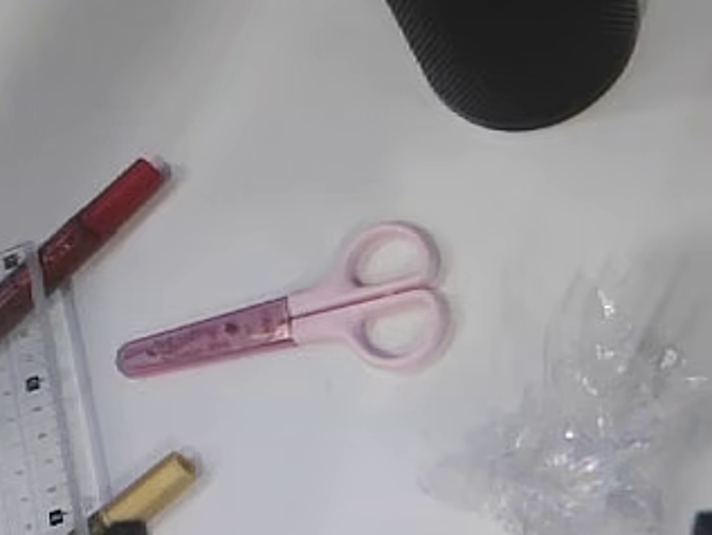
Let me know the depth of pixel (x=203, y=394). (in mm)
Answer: approx. 399 millimeters
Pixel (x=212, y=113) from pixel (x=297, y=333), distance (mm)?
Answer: approx. 103 millimeters
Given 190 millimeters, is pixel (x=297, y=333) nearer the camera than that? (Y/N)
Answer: N
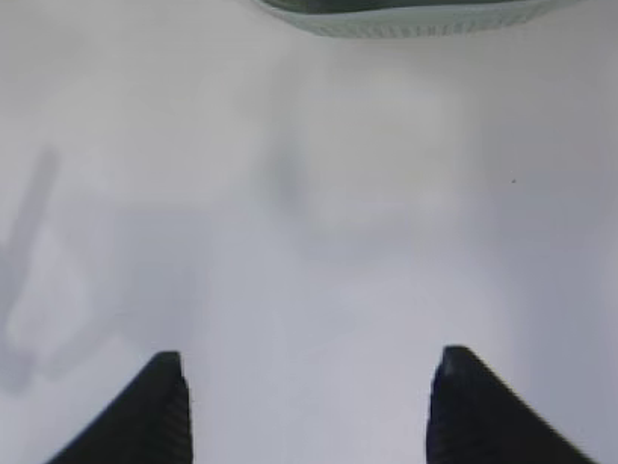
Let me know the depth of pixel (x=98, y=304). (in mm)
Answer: approx. 394 millimeters
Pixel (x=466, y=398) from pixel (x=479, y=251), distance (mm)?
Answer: approx. 265 millimeters
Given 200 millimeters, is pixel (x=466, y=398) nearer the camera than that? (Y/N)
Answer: Y
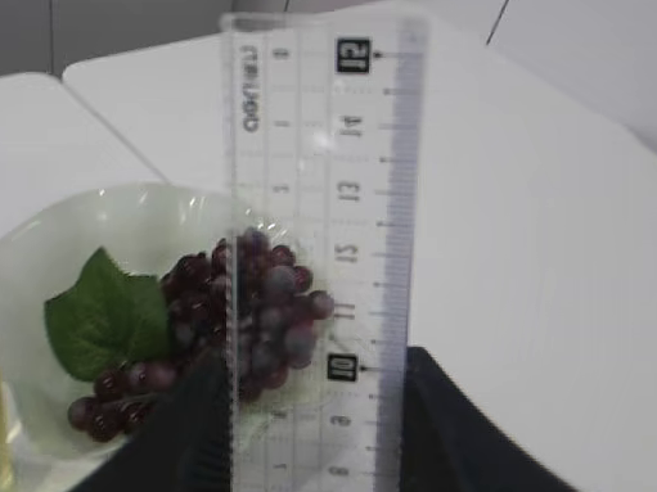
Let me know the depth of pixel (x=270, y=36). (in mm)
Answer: approx. 97 millimeters
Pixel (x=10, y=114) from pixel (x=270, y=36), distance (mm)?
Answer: approx. 563 millimeters
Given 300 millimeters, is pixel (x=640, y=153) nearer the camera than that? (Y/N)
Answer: N
